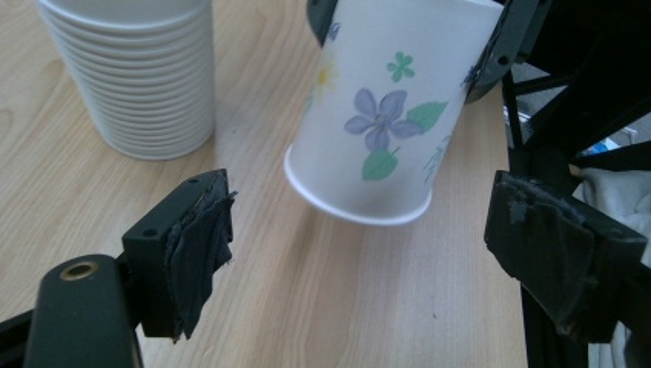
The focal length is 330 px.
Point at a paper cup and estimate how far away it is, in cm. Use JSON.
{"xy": [403, 48], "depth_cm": 10.0}
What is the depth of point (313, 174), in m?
0.13
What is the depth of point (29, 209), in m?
0.18
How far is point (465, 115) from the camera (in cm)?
30.7
